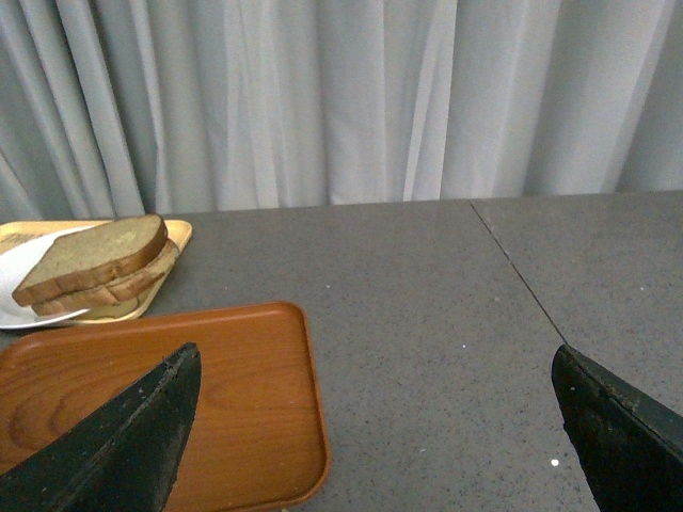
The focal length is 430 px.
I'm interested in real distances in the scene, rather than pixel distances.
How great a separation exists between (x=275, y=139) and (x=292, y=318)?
0.990ft

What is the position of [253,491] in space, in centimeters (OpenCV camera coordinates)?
(-6.4, 16.8, 30.7)

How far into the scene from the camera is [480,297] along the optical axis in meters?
0.496

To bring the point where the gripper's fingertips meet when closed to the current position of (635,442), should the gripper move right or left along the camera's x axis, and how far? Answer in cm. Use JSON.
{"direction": "right", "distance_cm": 4.4}

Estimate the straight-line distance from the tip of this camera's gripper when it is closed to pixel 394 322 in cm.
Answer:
36.6

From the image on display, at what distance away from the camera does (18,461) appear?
33.1 centimetres

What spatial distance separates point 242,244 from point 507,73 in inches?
17.26

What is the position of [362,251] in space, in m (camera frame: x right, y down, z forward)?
(0.028, -0.014, 0.585)

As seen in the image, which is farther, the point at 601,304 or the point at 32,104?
the point at 32,104

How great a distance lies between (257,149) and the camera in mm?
633

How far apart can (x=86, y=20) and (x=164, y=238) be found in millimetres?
293

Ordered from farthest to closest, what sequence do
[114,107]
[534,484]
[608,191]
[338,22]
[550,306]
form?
[608,191], [114,107], [338,22], [550,306], [534,484]

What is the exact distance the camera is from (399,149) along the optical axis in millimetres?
644

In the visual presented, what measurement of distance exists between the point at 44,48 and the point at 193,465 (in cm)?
54.2

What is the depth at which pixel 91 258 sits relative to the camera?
17.62 inches

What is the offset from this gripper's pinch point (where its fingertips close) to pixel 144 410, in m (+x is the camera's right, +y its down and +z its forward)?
(-0.043, 0.004, -0.025)

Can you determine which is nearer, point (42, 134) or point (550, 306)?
point (550, 306)

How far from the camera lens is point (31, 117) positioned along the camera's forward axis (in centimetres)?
59.0

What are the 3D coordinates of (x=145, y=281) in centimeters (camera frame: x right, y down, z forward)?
(-21.0, 2.2, 45.4)

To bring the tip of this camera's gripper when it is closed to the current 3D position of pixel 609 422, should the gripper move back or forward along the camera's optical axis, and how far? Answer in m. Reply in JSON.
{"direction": "back", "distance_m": 0.021}

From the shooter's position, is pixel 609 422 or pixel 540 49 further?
pixel 540 49

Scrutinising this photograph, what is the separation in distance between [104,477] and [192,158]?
65.3cm

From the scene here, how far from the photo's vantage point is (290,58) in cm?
58.4

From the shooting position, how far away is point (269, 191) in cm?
68.3

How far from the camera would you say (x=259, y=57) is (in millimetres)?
560

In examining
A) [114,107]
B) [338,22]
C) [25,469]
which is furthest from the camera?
[114,107]
